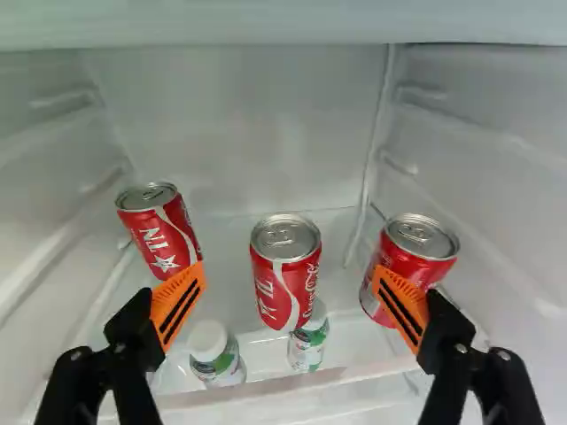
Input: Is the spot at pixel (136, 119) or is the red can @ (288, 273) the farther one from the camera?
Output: The spot at pixel (136, 119)
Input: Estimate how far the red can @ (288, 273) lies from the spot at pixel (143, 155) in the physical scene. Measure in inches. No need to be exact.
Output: 12in
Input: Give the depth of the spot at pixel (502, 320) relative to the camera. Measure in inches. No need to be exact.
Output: 7in
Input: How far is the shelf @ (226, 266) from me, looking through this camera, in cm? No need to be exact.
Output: 40cm
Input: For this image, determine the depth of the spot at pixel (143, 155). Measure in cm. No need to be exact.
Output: 31cm
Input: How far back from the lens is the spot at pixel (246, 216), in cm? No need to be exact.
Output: 38cm
